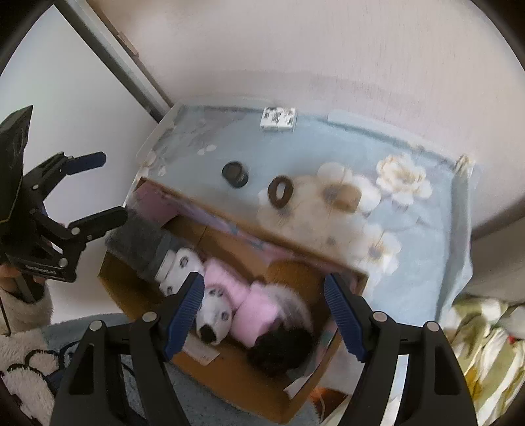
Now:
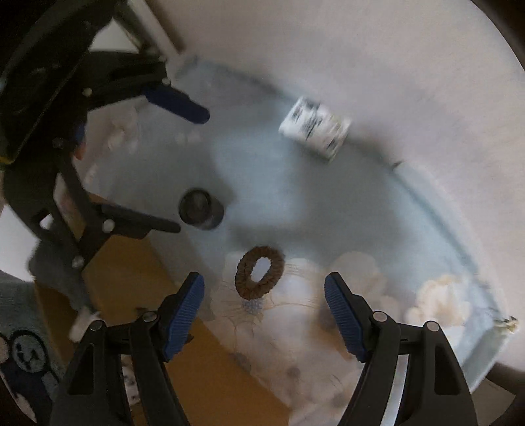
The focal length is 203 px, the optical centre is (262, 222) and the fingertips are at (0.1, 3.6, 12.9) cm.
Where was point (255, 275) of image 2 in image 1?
[279, 195]
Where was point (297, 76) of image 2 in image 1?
[259, 97]
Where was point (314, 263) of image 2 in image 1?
[308, 175]
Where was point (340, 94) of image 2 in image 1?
[284, 96]
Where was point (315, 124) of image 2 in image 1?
[278, 116]
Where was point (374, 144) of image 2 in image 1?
[312, 113]
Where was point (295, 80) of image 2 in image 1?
[258, 100]
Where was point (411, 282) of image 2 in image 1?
[369, 165]
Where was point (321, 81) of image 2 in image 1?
[273, 94]
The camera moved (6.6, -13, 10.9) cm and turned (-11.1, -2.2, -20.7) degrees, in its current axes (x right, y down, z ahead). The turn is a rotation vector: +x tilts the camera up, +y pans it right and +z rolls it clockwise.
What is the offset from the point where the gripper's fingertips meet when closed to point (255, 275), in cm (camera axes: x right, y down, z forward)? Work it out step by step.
Same point in image 1: (279, 195)
Lens distortion: small
With the camera's turn undone = (279, 195) rotated by (11.1, 2.2, 20.7) degrees = (304, 164)
Parallax in y = 164 - 275 = -111 px
Pixels from centre = 164 - 222 = -58 px
Depth = (focal length · move down - pixels from centre · move ahead) / parallax = (203 · (-13) - (-58) · 10.9) / (-111) = (-2639 - (-632.2)) / (-111) = -2006.8 / (-111) = 18.1 cm
Right of the camera ≈ -0.6 cm
Down from the camera ≈ 4.9 cm
Offset = (right, down, depth) - fingertips = (-0.6, 4.9, 18.1) - (0.1, 3.6, 12.9) = (-0.7, 1.3, 5.2) cm
Would the fingertips close on that exact spot? no
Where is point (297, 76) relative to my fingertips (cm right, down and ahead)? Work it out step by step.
Same point in image 1: (259, 97)
Lens distortion: too large to triangulate
Estimated depth ≈ 16.7 cm
Right of the camera ≈ 3.6 cm
Down from the camera ≈ -15.0 cm
Offset = (right, down, depth) - fingertips = (3.6, -15.0, 16.7) - (0.1, 3.6, 12.9) = (3.5, -18.6, 3.8) cm
Would the fingertips close on that exact spot? no
